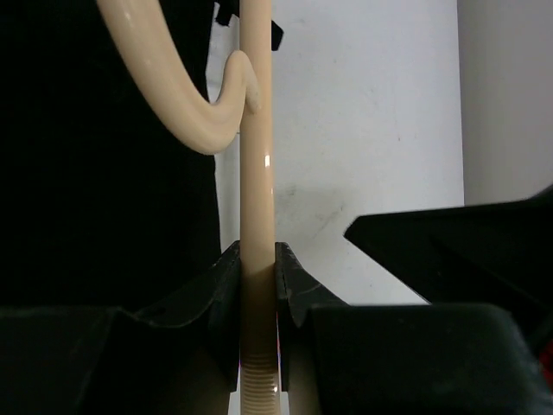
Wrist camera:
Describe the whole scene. A glossy cream-coloured object, which looks like a hanger, runs down the middle of the view, with a straight bar and a curved arm joining it near the top. Its lower end passes between the dark gripper fingers at the bottom. Behind it are a pale surface and a large, very dark area on the left, with another black shape on the right.
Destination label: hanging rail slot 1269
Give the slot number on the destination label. The slot number is 1269.
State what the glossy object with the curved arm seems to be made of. It seems to be made of smooth, shiny plastic.
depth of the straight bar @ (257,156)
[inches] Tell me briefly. The estimated depth of the straight bar @ (257,156) from the camera is 5.0 inches.
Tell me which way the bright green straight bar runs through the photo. The straight bar is cream or beige rather than green, and it runs vertically.
